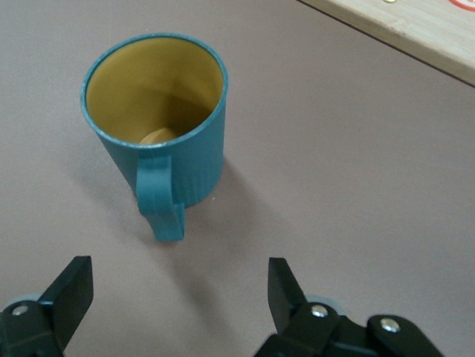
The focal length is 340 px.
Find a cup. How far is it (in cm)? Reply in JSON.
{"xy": [155, 92], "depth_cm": 24.6}
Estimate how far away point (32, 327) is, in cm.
9.8
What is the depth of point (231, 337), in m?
0.21
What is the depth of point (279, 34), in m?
0.34
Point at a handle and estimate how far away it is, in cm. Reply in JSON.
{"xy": [164, 216], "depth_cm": 17.7}
